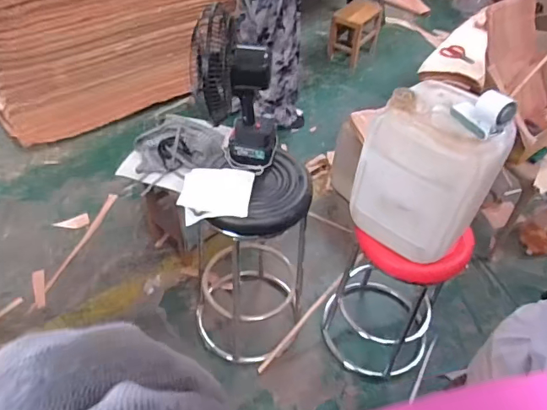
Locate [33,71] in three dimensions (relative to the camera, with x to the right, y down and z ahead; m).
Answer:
(-1.210, -0.674, 2.370)

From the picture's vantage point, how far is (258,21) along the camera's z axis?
2.396 m

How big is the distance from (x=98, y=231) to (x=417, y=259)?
150.9 centimetres

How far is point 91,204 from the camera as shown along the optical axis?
2.332m

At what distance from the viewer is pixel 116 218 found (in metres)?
2.257

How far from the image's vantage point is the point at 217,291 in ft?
6.326

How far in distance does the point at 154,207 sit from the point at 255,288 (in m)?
0.585

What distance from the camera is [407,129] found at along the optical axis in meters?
1.085

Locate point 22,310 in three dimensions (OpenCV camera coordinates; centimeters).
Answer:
(-98.7, 41.3, 184.9)

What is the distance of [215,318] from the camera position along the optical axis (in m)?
1.896

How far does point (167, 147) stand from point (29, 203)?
1.020 m

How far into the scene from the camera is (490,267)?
2401 millimetres

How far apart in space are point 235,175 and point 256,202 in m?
0.119

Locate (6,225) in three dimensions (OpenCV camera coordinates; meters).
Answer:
(-1.244, 0.096, 2.190)

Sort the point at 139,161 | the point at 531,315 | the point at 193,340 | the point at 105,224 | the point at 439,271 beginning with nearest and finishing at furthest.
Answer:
the point at 531,315
the point at 439,271
the point at 139,161
the point at 193,340
the point at 105,224

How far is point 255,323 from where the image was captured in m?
1.772

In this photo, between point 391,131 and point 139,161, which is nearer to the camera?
point 391,131

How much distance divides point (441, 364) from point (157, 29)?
2267 mm

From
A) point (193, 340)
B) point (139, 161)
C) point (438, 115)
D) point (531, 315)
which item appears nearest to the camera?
point (531, 315)

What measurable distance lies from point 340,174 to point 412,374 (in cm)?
106.0

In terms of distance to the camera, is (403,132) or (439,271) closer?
(403,132)

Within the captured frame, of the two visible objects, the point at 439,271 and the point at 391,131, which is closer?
the point at 391,131

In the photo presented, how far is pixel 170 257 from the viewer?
2108 mm
